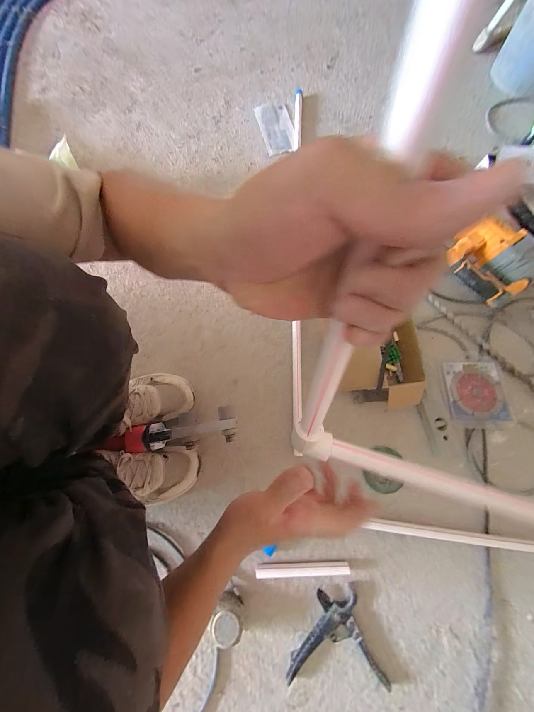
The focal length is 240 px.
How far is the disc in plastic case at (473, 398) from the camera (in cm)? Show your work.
Edges: (445, 394), (504, 394)
True span: about 13.6 cm
Span in the image = 504 - 445 = 59 px
Depth = focal length * true span / span in the image = 240 * 13.6 / 59 = 55.3 cm
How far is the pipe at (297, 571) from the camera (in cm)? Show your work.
Edges: (255, 571), (350, 568)
True span: about 19.0 cm
Span in the image = sqrt((350 - 255)^2 + (571 - 568)^2) = 95 px
Depth = focal length * true span / span in the image = 240 * 19.0 / 95 = 48.0 cm
